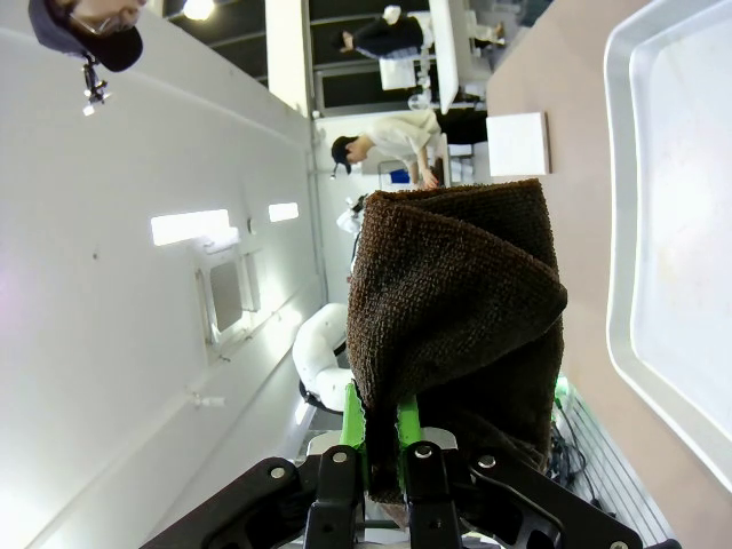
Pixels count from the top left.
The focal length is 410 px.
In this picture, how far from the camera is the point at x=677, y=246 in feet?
1.0 feet

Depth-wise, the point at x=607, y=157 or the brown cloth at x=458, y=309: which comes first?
The brown cloth at x=458, y=309

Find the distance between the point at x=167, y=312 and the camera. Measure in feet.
8.2 feet

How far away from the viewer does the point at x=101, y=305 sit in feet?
6.3 feet

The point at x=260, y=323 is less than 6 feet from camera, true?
No

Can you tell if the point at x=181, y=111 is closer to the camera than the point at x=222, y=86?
Yes

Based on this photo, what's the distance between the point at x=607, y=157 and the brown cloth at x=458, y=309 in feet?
1.4 feet

